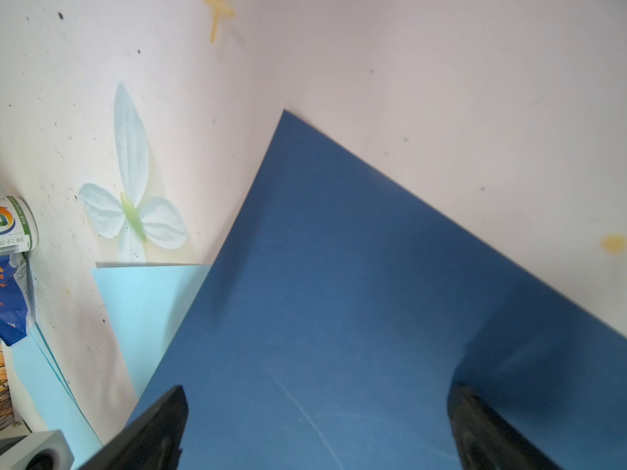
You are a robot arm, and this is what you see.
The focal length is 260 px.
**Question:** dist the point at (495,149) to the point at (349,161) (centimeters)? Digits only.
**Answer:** 4.5

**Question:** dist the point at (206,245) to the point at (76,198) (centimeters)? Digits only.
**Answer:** 14.5

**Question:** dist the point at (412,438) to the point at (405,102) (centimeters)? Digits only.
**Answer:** 12.1

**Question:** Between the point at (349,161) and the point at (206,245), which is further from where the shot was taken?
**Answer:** point at (206,245)

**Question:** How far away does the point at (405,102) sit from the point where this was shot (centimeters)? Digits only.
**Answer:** 8.5

